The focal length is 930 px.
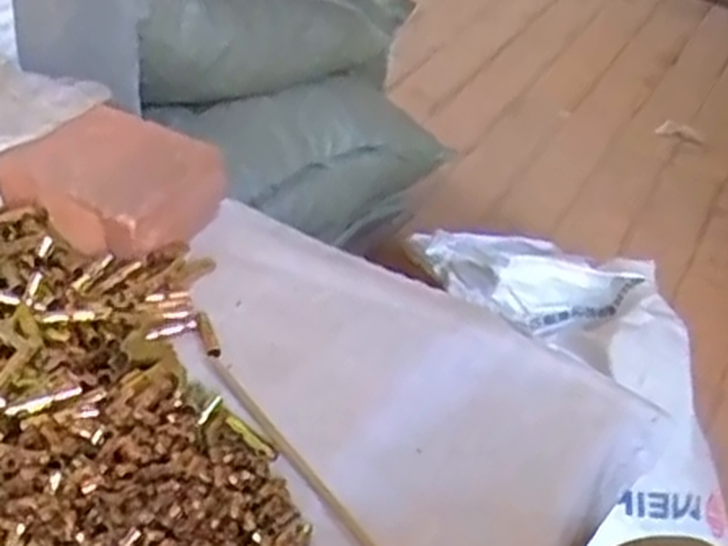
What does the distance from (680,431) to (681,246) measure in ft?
1.91

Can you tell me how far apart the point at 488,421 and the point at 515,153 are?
114.6cm

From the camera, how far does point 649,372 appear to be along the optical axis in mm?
1059

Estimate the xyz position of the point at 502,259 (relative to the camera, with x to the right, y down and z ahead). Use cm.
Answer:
(16.9, -1.7, 111.8)

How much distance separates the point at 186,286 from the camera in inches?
24.47

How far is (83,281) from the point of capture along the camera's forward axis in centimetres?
60.7

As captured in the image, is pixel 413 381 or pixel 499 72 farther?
pixel 499 72

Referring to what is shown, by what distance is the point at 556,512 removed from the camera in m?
0.51

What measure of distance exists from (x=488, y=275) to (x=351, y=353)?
1.955ft

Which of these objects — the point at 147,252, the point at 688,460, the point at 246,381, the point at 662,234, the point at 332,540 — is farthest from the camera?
the point at 662,234

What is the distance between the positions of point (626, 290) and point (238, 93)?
55.4cm

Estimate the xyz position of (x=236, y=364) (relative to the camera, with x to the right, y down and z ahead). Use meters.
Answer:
(-0.078, 0.056, 0.566)

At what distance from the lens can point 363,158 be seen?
1.22 metres

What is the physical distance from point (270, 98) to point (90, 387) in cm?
60.6

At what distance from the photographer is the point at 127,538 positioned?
17.16 inches

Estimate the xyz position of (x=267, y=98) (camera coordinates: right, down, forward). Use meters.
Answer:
(-0.111, -0.200, 1.064)

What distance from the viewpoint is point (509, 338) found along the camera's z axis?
61.7 centimetres

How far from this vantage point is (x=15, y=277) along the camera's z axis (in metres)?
0.57

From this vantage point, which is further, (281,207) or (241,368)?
(281,207)

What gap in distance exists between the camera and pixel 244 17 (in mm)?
985

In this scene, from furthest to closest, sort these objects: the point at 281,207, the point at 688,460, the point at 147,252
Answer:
1. the point at 281,207
2. the point at 688,460
3. the point at 147,252

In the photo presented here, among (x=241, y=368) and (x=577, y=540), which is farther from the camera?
(x=241, y=368)

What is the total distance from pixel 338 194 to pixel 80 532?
30.91 inches
